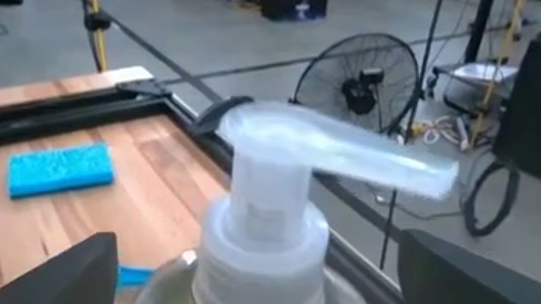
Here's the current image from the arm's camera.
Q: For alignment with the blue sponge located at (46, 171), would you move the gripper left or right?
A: Left
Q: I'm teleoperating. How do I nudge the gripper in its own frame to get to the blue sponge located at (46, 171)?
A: Left: 183 mm, down: 128 mm and forward: 377 mm
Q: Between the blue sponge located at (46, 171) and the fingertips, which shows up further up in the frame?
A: The blue sponge located at (46, 171)
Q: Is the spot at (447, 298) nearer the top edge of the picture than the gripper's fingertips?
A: No
